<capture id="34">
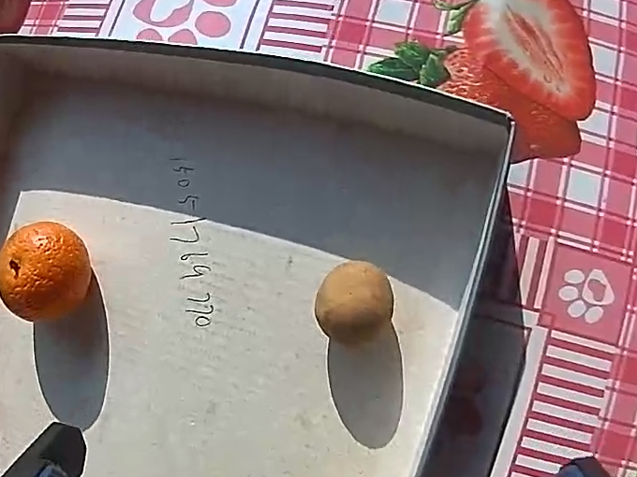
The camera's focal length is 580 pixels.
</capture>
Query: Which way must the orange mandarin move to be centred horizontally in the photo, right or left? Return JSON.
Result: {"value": "right"}
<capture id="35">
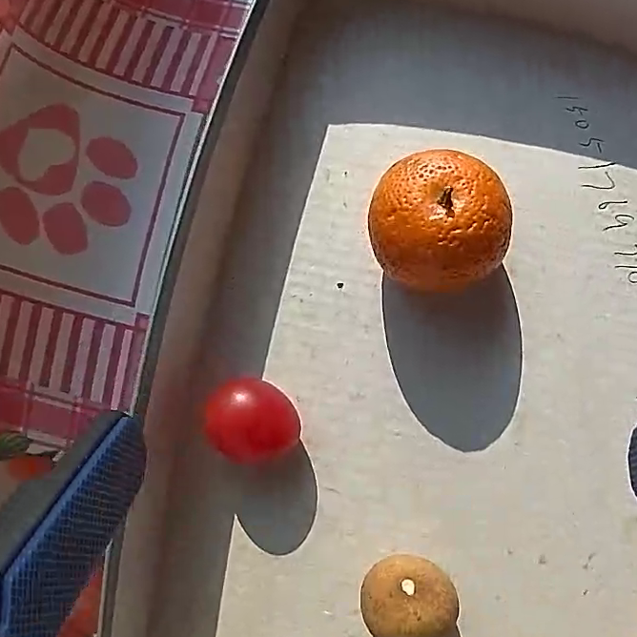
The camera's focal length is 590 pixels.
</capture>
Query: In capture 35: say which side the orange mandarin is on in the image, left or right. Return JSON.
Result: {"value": "right"}
